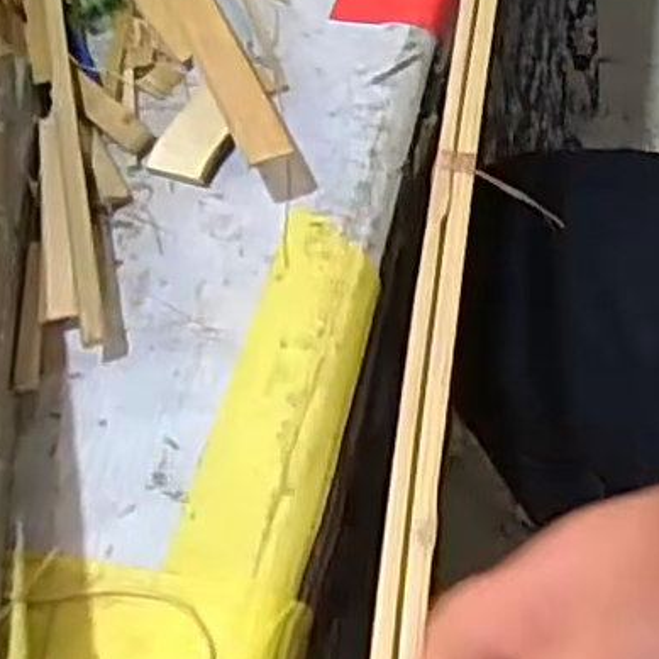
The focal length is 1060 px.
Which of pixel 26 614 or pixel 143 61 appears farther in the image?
pixel 143 61

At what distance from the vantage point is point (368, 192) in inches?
15.77

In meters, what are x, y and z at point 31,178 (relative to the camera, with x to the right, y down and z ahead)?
(-0.111, -0.058, 0.416)

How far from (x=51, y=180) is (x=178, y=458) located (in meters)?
0.127

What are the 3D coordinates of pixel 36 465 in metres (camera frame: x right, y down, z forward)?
(-0.094, 0.043, 0.370)

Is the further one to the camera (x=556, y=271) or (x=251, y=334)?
(x=556, y=271)

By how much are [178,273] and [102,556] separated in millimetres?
102

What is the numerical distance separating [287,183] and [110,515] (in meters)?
0.135

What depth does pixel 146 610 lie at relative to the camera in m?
0.336

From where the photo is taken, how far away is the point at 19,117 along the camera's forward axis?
16.74 inches

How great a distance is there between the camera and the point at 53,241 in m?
0.402

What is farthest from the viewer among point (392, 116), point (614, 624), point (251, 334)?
point (392, 116)

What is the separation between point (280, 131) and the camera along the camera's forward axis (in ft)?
1.266

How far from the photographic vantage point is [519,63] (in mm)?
800

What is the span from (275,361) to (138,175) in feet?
0.338

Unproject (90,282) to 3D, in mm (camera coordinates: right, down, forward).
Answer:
(-83, -18, 392)

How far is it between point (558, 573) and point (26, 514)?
189 millimetres

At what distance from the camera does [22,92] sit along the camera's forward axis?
0.431 metres

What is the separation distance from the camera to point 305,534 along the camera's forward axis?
34.3 cm

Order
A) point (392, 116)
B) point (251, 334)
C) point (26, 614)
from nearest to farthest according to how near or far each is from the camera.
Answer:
point (26, 614), point (251, 334), point (392, 116)

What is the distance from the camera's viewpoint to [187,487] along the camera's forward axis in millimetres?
354

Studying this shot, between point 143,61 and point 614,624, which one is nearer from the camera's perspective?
point 614,624

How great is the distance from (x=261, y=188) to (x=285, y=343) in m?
0.068
